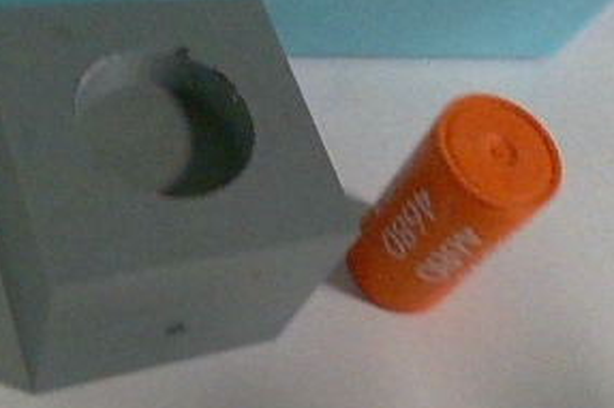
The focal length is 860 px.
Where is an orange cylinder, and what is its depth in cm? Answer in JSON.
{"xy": [484, 169], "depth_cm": 26.3}
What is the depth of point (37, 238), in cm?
21.1
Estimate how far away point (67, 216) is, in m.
0.215
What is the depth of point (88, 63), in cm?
23.6
